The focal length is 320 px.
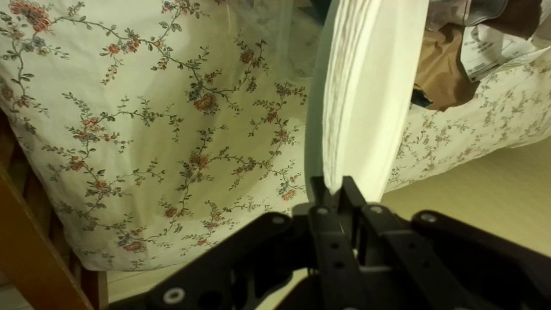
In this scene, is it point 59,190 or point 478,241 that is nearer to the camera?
point 478,241

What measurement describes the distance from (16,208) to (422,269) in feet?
1.575

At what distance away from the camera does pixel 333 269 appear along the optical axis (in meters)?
0.087

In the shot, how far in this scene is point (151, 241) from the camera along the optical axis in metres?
0.666

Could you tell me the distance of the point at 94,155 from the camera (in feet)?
1.719

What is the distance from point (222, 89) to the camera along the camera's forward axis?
565 mm

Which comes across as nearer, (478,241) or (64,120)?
(478,241)

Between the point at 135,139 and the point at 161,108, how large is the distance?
69 millimetres

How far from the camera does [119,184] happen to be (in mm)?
570

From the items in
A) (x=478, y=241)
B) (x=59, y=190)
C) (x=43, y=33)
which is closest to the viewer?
(x=478, y=241)

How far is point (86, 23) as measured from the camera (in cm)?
42.6

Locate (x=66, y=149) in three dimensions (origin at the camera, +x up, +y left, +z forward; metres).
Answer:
(0.012, 0.337, 0.505)

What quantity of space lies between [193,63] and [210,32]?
5.5 centimetres

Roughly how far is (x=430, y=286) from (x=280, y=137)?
23.96 inches

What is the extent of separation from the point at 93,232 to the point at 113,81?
1.001 ft

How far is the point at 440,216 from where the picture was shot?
0.119 m

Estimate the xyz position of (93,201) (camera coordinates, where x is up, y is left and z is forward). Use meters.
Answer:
(-0.079, 0.332, 0.568)

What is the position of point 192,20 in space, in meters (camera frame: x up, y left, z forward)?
(0.210, 0.131, 0.486)

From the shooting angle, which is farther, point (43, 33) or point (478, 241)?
point (43, 33)

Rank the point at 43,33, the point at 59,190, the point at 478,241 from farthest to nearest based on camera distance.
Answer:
1. the point at 59,190
2. the point at 43,33
3. the point at 478,241

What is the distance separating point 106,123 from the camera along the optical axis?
506 mm

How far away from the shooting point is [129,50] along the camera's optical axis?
1.539 ft

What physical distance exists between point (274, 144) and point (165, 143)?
226 mm
